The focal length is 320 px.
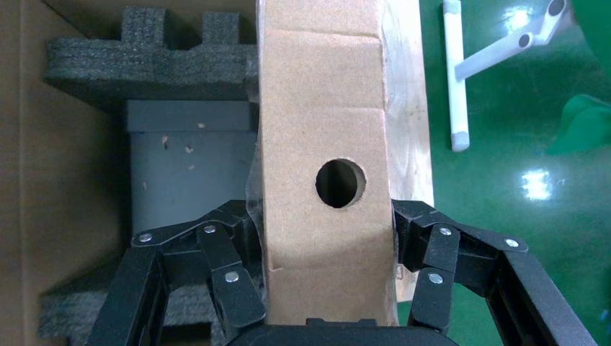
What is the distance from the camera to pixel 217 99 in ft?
1.297

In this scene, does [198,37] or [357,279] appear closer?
[357,279]

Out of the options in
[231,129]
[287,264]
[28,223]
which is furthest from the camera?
[231,129]

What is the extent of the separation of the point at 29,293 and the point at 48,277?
2.4 cm

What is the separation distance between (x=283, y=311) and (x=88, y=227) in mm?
367

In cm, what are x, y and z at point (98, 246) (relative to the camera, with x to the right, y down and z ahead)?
(-26.4, 8.8, 39.3)

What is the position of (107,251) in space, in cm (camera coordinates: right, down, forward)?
(-26.0, 9.7, 40.6)

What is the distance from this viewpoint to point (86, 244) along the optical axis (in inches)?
14.76

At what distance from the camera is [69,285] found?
34.7 cm

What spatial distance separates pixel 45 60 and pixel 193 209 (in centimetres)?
22.5

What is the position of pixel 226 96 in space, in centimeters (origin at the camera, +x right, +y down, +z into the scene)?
(-10.1, -9.9, 39.2)

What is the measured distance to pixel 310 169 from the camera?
0.119m

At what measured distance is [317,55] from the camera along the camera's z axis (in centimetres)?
12.2

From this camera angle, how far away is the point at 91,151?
386mm

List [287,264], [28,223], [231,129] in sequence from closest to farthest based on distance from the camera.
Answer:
[287,264]
[28,223]
[231,129]

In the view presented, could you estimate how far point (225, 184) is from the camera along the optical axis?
424mm

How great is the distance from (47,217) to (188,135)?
17.3cm

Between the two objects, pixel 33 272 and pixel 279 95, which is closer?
pixel 279 95

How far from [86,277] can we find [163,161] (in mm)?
163

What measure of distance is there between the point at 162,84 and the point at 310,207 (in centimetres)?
29.7

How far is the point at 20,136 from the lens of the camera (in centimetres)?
29.2

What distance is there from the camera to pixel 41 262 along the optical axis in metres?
0.314

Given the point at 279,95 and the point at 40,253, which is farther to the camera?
the point at 40,253
